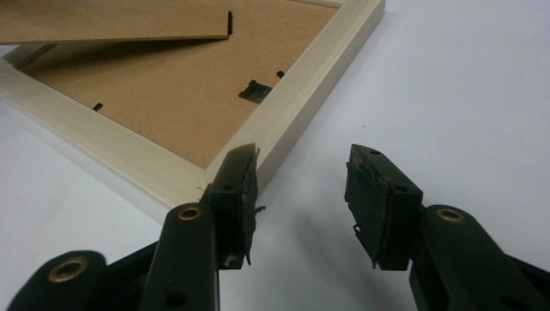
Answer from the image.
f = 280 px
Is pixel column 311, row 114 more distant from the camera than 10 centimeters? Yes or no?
yes

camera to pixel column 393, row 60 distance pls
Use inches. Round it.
7 inches

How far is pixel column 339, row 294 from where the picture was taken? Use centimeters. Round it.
11 centimeters

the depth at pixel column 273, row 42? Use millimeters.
195 millimeters

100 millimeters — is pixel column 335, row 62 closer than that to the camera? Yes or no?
no

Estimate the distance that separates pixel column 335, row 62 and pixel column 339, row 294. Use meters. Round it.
0.12 meters

